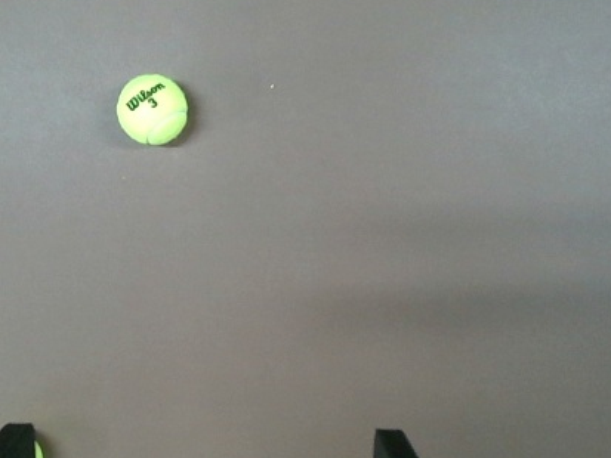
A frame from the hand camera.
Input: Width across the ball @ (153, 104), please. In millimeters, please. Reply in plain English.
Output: roughly 66 mm
